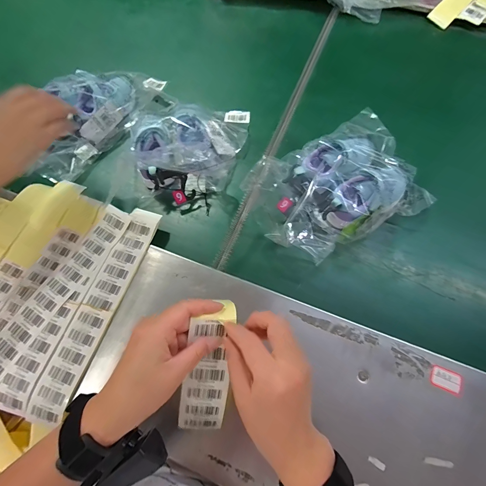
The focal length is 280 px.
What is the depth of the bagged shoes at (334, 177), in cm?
47.7
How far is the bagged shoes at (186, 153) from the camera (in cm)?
52.4
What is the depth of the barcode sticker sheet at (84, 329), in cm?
41.9
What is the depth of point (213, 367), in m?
0.304
